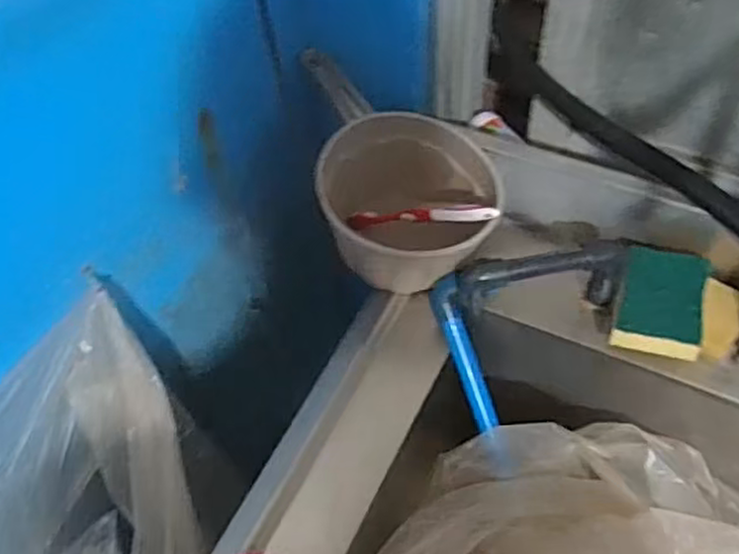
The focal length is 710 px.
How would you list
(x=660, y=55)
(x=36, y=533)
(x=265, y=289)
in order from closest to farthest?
1. (x=36, y=533)
2. (x=660, y=55)
3. (x=265, y=289)

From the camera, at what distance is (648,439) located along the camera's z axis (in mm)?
701

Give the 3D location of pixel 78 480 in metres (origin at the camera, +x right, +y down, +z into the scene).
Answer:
(-0.264, 0.185, 0.653)

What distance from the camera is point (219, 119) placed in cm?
67.4

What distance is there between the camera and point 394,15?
2.218 feet

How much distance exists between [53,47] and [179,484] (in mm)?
386

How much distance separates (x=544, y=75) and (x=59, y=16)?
486 millimetres

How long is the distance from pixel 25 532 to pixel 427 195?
1.584ft

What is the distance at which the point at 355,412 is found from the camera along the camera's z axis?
0.74 metres

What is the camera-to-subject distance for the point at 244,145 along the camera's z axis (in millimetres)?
723

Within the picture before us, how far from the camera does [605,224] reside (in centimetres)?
71.0

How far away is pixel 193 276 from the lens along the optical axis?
0.74m

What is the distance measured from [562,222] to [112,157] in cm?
44.5

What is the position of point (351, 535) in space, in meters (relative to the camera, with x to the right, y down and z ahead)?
(-0.015, 0.221, 0.607)

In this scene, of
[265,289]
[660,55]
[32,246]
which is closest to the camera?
[32,246]

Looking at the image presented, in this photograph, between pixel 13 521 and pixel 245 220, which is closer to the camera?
pixel 13 521

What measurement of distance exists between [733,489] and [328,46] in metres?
0.63

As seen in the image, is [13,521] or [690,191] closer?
[13,521]

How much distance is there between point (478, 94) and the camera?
32.92 inches

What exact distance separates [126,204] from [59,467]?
9.36 inches

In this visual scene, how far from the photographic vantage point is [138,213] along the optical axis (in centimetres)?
63.7

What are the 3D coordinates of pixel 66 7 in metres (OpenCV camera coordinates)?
(-0.215, -0.192, 0.510)
